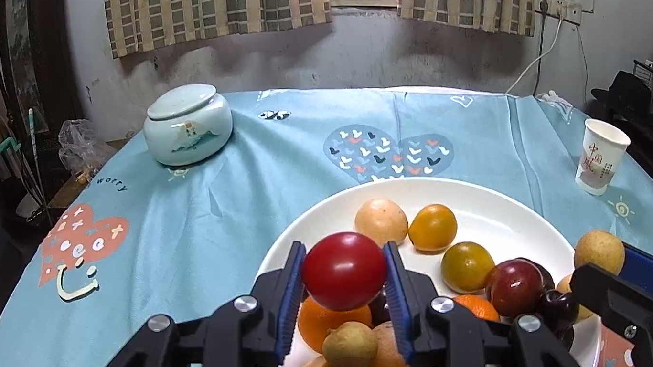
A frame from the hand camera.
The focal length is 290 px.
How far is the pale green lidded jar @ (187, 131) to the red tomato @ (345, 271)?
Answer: 32.3 cm.
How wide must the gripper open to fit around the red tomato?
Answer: 3.2 cm.
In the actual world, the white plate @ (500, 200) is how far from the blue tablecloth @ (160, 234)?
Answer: 33.9 cm.
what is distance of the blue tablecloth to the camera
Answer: 25.8 cm.
